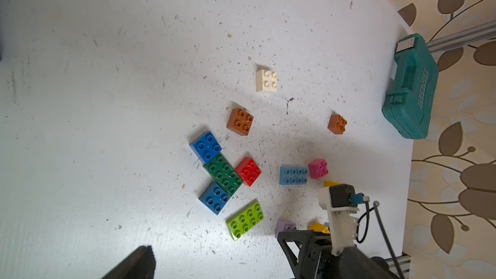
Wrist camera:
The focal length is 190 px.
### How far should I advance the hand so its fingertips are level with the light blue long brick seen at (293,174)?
10 in

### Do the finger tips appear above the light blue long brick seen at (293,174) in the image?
no

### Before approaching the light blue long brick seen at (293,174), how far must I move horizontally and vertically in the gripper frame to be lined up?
right 3 in, down 5 in

